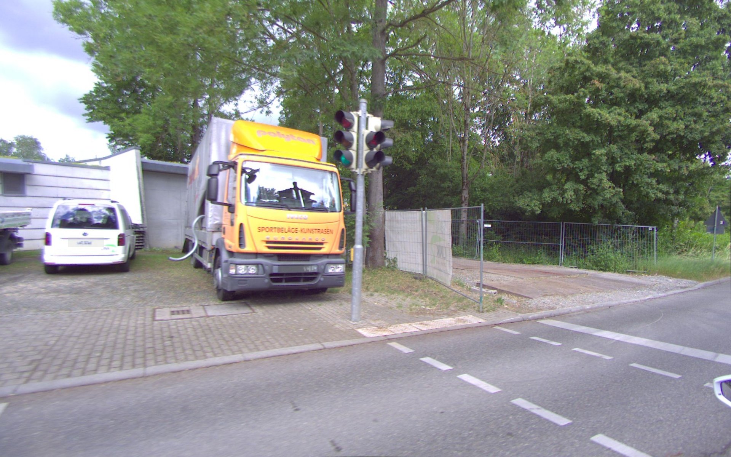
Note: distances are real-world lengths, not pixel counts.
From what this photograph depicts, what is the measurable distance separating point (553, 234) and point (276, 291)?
1466 centimetres

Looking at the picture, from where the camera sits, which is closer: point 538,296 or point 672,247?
point 538,296

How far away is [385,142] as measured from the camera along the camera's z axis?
236 inches

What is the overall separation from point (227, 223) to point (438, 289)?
16.0 ft

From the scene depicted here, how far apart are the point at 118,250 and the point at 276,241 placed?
223 inches

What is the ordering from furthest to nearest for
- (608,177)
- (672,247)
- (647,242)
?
(672,247), (647,242), (608,177)

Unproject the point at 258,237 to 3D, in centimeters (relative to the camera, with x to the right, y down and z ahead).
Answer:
(-187, 11, 638)

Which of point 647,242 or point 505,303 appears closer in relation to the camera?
point 505,303

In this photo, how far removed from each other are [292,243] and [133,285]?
13.5 feet

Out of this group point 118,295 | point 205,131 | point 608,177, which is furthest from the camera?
point 608,177

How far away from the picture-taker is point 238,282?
6.28 meters

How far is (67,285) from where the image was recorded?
7733mm

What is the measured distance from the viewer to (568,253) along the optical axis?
16986mm

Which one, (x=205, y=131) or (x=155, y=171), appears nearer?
(x=205, y=131)

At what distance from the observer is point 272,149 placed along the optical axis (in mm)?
6948

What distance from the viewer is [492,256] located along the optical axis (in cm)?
1668

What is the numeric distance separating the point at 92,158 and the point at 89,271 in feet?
30.1

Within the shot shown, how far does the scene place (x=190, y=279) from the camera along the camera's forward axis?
30.2 ft

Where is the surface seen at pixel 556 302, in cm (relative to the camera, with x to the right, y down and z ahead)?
(416, 151, 828)

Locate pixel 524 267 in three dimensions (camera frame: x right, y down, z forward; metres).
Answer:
(5.56, 1.24, 13.31)

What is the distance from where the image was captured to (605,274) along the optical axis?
1343 centimetres

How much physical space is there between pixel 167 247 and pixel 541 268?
49.2 ft

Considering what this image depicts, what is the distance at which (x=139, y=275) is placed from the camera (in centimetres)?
922
